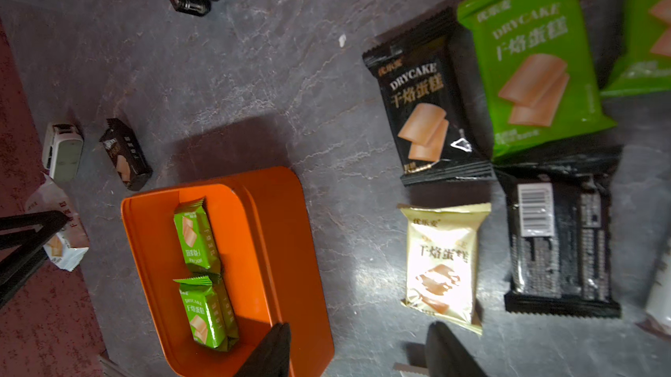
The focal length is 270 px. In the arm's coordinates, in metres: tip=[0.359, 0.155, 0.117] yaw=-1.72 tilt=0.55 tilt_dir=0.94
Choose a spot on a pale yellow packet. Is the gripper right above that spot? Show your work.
Pale yellow packet: at (442, 230)
Going straight down, the gripper lands at: (423, 245)
Gap right in the picture: about 0.011 m
Gap up in the picture: about 0.012 m
Picture right, in the arm's axes = (cos(yaw), sin(yaw)) = (cos(-1.72), sin(-1.72)) = (-0.149, -0.989)
Picture up, in the arm's axes = (-sin(yaw), cos(yaw)) = (0.989, -0.149)
Move = gap right * picture right + gap up * picture up = 0.011 * (-0.149, -0.989) + 0.012 * (0.989, -0.149) = (0.010, -0.013) m
New position = tip + move = (0.359, 0.155) + (0.010, -0.013) = (0.369, 0.142) m
Distance to move = sqrt(0.010^2 + (-0.013)^2) = 0.016 m
Lined up (within 0.02 m)? 0.016 < 0.02, so yes
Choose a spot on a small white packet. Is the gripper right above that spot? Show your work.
Small white packet: at (416, 376)
Going straight down, the gripper lands at: (423, 245)
Gap right in the picture: about 0.000 m
Gap up in the picture: about -0.098 m
Picture right, in the arm's axes = (cos(yaw), sin(yaw)) = (cos(-1.72), sin(-1.72)) = (-0.149, -0.989)
Picture up, in the arm's axes = (-sin(yaw), cos(yaw)) = (0.989, -0.149)
Move = gap right * picture right + gap up * picture up = 0.000 * (-0.149, -0.989) + (-0.098) * (0.989, -0.149) = (-0.097, 0.015) m
New position = tip + move = (0.359, 0.155) + (-0.097, 0.015) = (0.262, 0.170) m
Distance to move = sqrt((-0.097)^2 + 0.015^2) = 0.098 m
Lined up (within 0.02 m)? 0.098 >= 0.02, so no
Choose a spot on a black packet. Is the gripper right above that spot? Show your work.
Black packet: at (410, 66)
Going straight down, the gripper lands at: (423, 245)
Gap right in the picture: about -0.012 m
Gap up in the picture: about 0.101 m
Picture right, in the arm's axes = (cos(yaw), sin(yaw)) = (cos(-1.72), sin(-1.72)) = (-0.149, -0.989)
Picture up, in the arm's axes = (-sin(yaw), cos(yaw)) = (0.989, -0.149)
Move = gap right * picture right + gap up * picture up = -0.012 * (-0.149, -0.989) + 0.101 * (0.989, -0.149) = (0.102, -0.003) m
New position = tip + move = (0.359, 0.155) + (0.102, -0.003) = (0.461, 0.152) m
Distance to move = sqrt(0.102^2 + (-0.003)^2) = 0.102 m
Lined up (within 0.02 m)? 0.102 >= 0.02, so no
